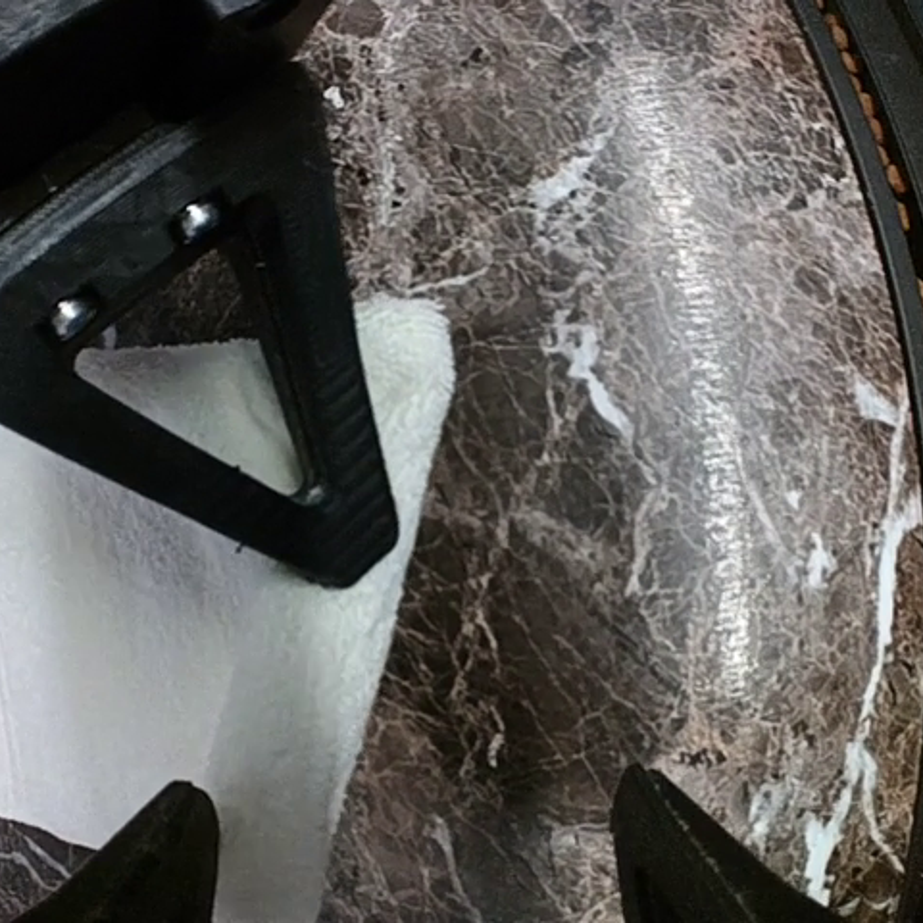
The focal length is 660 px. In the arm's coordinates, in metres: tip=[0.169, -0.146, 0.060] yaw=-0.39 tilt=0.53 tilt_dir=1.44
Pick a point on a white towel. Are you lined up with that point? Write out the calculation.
White towel: pixel (39, 643)
Where the gripper would land: (448, 721)
Gap right in the picture ≈ -0.103 m
Gap up in the picture ≈ 0.015 m
Picture right, in the arm's axes = (cos(yaw), sin(yaw)) = (cos(-0.39), sin(-0.39)) = (0.925, -0.380)
Picture up, in the arm's axes = (-sin(yaw), cos(yaw)) = (0.380, 0.925)
Move = gap right × picture right + gap up × picture up = -0.103 × (0.925, -0.380) + 0.015 × (0.380, 0.925) = (-0.090, 0.053) m
New position = tip + move = (0.169, -0.146) + (-0.090, 0.053) = (0.079, -0.093) m
Length of the move = √((-0.090)² + 0.053²) = 0.104 m
Lined up (within 0.02 m)? 0.104 ≥ 0.02, so no
